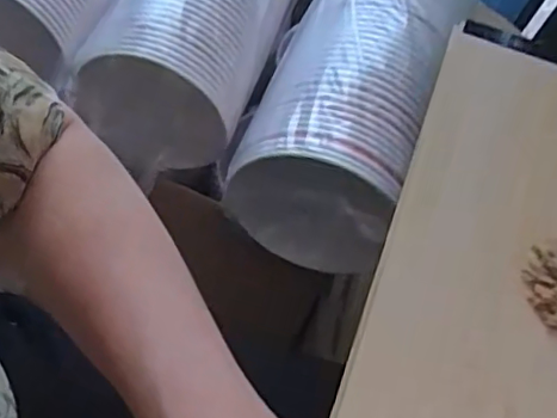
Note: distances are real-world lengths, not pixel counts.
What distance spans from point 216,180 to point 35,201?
44.4 centimetres

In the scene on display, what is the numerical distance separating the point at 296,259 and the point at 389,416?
232 mm

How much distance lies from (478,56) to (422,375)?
0.302m

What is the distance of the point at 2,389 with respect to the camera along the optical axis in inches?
16.89

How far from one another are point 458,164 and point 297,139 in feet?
0.424

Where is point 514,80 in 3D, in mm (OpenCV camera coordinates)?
(198, -111, 621)

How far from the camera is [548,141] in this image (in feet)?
1.958

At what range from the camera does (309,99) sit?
2.005ft

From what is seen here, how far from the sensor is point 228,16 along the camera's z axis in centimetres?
64.8

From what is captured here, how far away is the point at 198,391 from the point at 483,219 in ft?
1.159

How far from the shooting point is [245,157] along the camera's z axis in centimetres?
58.9

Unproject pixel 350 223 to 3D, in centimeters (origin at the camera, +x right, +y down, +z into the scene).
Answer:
(6.1, 1.3, 62.9)

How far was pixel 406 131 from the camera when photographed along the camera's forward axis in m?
0.609

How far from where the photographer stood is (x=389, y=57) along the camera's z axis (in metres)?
0.643

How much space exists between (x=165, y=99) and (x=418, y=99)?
227 mm

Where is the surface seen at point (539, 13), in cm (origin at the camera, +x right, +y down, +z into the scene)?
(47.6, -36.6, 135.7)

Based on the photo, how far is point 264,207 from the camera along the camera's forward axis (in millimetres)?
648

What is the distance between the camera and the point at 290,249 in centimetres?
66.7
